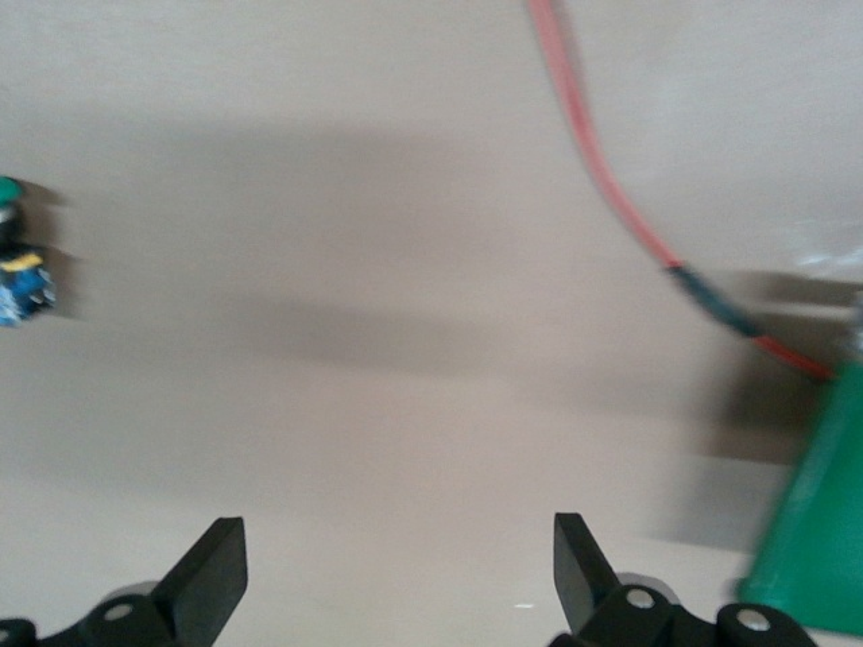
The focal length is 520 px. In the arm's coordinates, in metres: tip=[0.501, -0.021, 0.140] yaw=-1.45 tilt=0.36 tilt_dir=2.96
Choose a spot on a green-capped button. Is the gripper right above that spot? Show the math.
Green-capped button: at (18, 271)
Where the gripper would land: (445, 329)
Error right in the image ≈ -0.235 m
Error up in the image ≈ 0.040 m
Image right, in the arm's axes = (cos(yaw), sin(yaw)) = (cos(-1.45), sin(-1.45)) = (0.121, -0.993)
Image up, in the arm's axes = (-sin(yaw), cos(yaw)) = (0.993, 0.121)
Move = error right · image right + error up · image up = -0.235 · (0.121, -0.993) + 0.040 · (0.993, 0.121) = (0.011, 0.238) m
New position = tip + move = (0.501, -0.021) + (0.011, 0.238) = (0.512, 0.217) m
Distance to move = √(0.011² + 0.238²) = 0.238 m
Lined up (within 0.02 m)? 0.238 ≥ 0.02, so no
